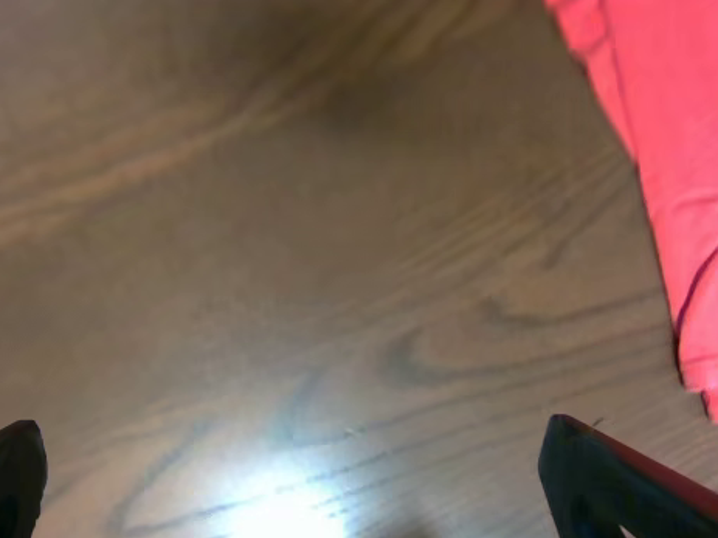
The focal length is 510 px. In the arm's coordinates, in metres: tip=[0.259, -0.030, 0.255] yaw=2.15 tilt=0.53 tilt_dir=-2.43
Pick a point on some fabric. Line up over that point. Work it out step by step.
Fabric: at (684, 58)
Going straight down, the gripper lands at: (319, 360)
Error right in the image ~ 0.253 m
Error up in the image ~ 0.209 m
Image right, in the arm's axes = (cos(yaw), sin(yaw)) = (cos(2.15), sin(2.15)) = (-0.547, 0.837)
Image up, in the arm's axes = (-sin(yaw), cos(yaw)) = (-0.837, -0.547)
Move = error right * image right + error up * image up = 0.253 * (-0.547, 0.837) + 0.209 * (-0.837, -0.547) = (-0.313, 0.097) m
Goal = tip + move = (0.259, -0.030) + (-0.313, 0.097) = (-0.054, 0.067) m
Distance to move = sqrt((-0.313)**2 + 0.097**2) = 0.328 m
Already lined up (within 0.02 m)? 0.328 >= 0.02, so no
